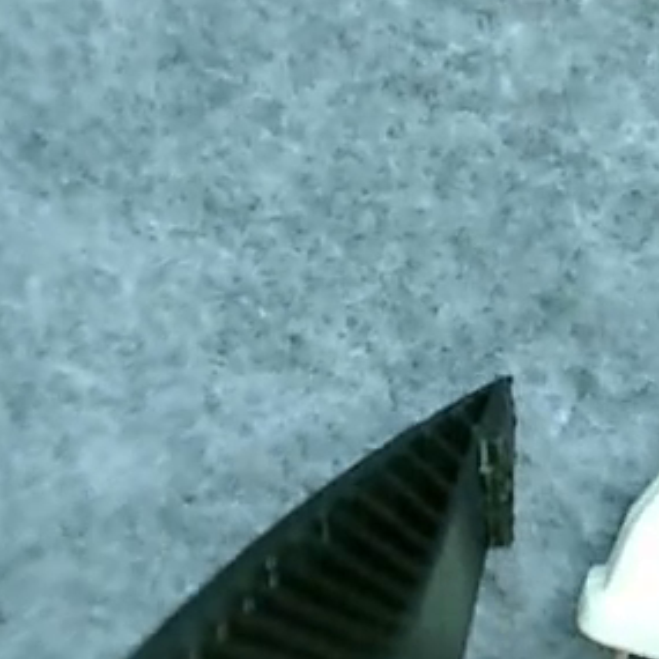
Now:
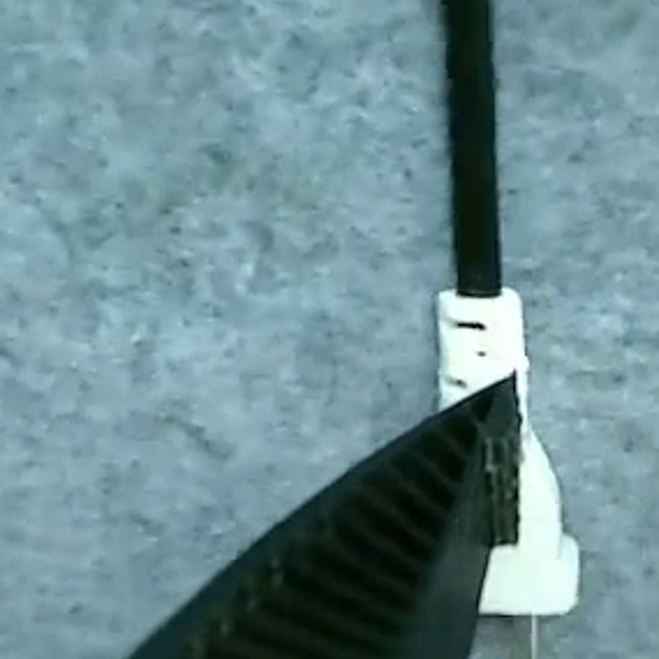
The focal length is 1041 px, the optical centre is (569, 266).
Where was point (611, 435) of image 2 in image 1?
out of view
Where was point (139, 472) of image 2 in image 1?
hidden
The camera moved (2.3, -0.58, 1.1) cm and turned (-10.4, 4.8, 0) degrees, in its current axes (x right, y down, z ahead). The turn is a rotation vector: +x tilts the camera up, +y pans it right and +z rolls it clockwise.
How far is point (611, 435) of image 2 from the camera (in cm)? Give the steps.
Match in image 1: out of view, so can't triangulate
Depth ≈ 12.4 cm
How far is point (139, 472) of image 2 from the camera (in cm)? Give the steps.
Match in image 1: hidden, so can't triangulate
Depth ≈ 12.7 cm
